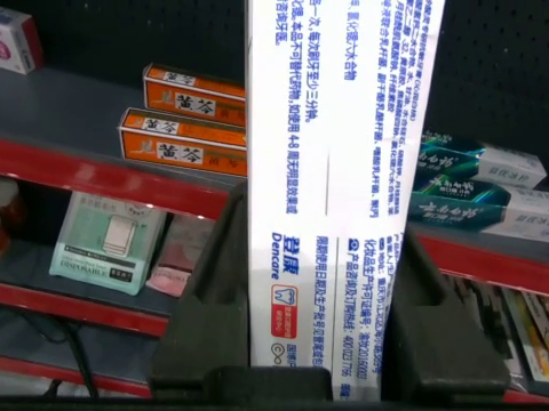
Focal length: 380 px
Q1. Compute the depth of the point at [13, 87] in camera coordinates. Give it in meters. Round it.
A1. 0.46 meters

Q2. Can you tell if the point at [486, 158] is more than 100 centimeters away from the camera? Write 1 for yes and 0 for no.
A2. 0

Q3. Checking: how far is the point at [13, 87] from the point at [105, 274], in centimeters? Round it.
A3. 39 centimeters

